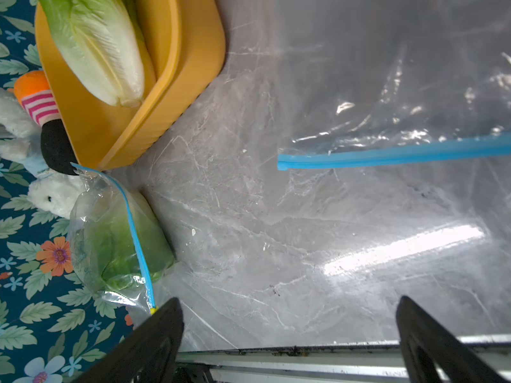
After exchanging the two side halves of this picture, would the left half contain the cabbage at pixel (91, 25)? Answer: no
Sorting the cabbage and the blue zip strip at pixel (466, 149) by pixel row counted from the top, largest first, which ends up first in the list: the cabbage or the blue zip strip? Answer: the blue zip strip
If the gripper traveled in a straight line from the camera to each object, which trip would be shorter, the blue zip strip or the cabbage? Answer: the blue zip strip
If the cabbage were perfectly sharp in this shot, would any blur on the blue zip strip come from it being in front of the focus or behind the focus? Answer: in front of the focus
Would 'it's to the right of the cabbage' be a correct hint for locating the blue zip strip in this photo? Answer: yes
